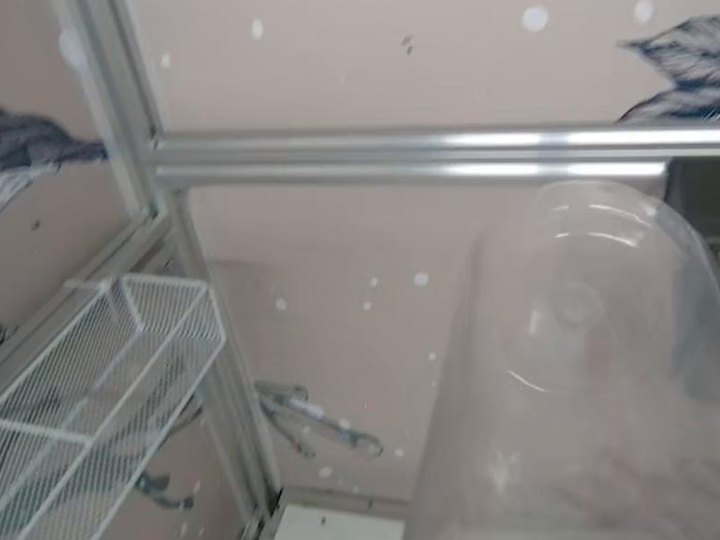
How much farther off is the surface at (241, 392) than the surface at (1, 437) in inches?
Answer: 12.7
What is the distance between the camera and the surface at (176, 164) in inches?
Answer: 20.5
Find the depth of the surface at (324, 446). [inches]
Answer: 28.3
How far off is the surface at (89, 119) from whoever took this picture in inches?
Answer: 19.4
